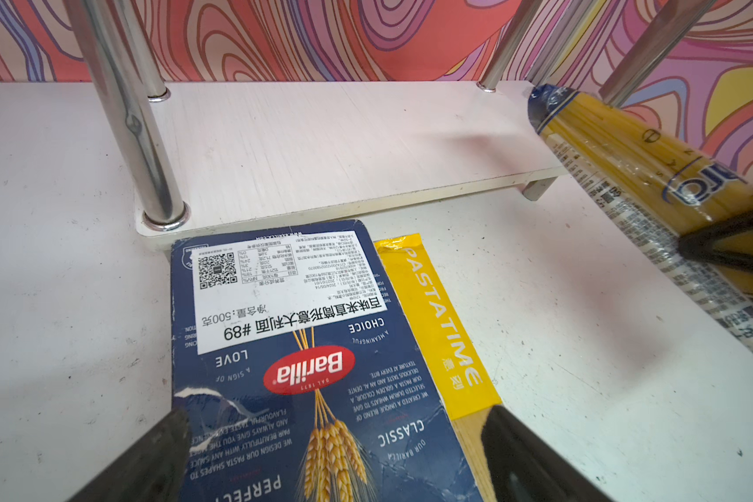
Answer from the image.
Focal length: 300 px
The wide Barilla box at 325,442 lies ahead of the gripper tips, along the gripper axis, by 1.1 inches.
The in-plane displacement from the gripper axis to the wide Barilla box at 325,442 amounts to 0.2 inches to the left and 2.1 inches down.
